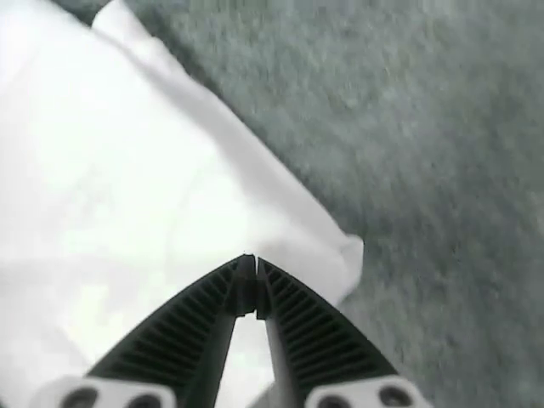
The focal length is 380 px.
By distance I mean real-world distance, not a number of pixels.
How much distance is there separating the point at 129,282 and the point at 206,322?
0.296ft

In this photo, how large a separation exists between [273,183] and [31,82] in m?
0.11

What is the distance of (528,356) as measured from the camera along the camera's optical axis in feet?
0.63

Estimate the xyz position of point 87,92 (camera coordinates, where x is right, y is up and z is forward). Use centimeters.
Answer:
(-8.2, 4.8, 16.5)

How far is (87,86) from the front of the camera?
165 millimetres

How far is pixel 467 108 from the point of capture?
17.8 cm

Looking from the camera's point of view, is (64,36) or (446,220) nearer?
(64,36)

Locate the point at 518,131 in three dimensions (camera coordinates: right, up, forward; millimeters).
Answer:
(112, 34, 180)

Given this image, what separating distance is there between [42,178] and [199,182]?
0.07 m

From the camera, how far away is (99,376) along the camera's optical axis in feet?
0.26

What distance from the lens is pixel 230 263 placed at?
0.13 metres

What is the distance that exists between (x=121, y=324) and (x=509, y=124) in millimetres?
202

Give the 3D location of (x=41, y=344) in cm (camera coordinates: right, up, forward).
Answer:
(-10.9, -6.4, 17.6)

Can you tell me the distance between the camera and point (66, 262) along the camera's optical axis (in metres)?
0.17

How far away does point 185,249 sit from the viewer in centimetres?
17.4

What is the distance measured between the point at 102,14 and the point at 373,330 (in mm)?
187

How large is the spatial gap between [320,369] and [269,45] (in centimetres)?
13.7

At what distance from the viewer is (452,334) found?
189 mm

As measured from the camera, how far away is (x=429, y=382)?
0.627ft
